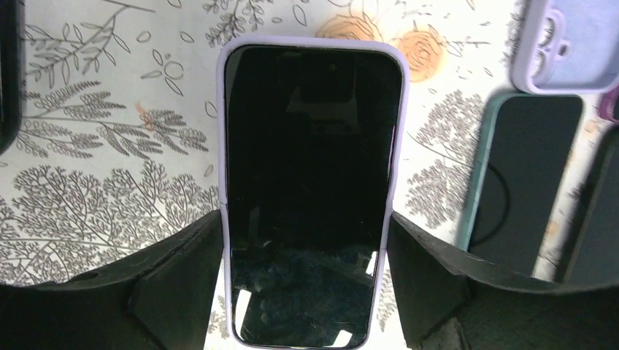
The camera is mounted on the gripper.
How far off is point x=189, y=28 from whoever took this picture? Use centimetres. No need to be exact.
Its depth is about 14 cm.
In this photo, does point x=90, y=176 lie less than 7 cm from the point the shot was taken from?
no
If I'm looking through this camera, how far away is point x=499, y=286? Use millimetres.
The depth is 60 mm.
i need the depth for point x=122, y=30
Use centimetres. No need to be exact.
It's roughly 14 cm from the lens.
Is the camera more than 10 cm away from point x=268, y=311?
yes
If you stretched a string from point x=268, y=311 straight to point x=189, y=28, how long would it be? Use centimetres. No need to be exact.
Around 14 cm.
